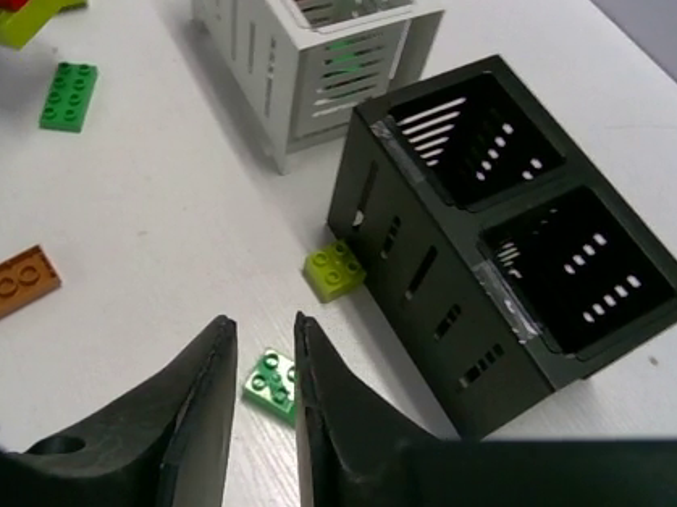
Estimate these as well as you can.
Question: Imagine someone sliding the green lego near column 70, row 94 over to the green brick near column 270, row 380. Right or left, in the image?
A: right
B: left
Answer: A

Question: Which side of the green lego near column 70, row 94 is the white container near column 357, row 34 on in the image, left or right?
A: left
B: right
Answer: B

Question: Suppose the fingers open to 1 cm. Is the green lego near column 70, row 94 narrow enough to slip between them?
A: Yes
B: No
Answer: B

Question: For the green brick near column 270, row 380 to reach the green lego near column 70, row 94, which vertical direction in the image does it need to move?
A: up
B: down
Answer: A

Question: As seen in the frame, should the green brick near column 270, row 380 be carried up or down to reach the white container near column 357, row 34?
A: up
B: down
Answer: A

